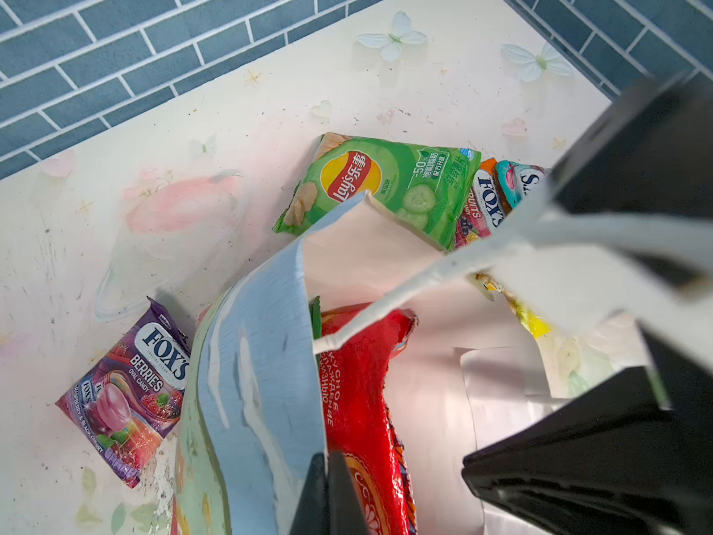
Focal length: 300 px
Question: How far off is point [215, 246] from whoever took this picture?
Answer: In camera coordinates, point [215, 246] has a depth of 40.1 cm.

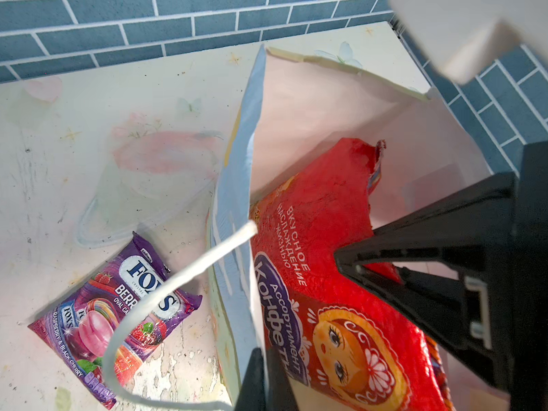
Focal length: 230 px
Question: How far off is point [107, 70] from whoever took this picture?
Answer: In camera coordinates, point [107, 70] has a depth of 41.0 cm.

